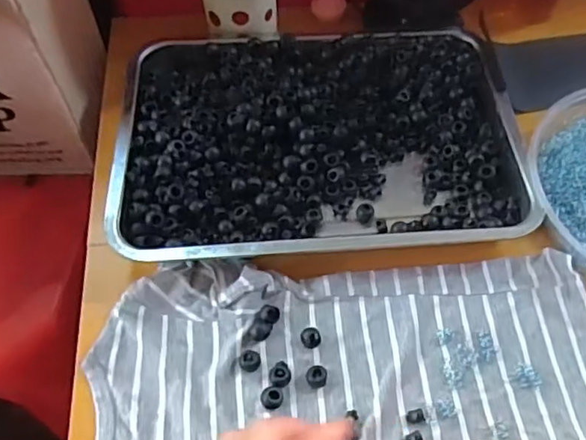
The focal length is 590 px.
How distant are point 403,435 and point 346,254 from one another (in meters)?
0.147

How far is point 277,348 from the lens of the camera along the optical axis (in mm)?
435

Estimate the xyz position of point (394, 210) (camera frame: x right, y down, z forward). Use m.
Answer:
(0.087, -0.008, 0.496)

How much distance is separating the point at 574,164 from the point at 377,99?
0.606 feet

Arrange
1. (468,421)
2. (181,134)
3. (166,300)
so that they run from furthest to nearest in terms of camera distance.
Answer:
(181,134)
(166,300)
(468,421)

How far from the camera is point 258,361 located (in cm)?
42.7

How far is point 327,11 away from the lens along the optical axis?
64.3 cm

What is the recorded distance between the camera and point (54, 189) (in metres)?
0.624

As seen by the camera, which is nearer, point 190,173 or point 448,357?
point 448,357

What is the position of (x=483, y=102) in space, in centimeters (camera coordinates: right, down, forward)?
(18.0, -11.0, 54.4)

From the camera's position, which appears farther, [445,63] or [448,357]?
[445,63]

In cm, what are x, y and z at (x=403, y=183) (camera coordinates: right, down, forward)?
(10.0, -3.2, 52.4)

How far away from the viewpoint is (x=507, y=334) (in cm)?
43.2

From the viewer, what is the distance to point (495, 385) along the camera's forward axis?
41.1 centimetres

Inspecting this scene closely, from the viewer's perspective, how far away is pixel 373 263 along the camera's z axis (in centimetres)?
46.7

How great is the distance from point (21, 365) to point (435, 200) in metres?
0.402

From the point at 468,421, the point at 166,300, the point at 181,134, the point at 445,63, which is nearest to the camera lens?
the point at 468,421

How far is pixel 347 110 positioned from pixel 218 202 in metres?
0.148

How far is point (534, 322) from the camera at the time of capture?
0.436 metres

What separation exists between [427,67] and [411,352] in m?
0.282

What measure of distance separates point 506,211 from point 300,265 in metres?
0.176

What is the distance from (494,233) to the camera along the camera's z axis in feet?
1.499

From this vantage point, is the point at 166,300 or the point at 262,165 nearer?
the point at 166,300
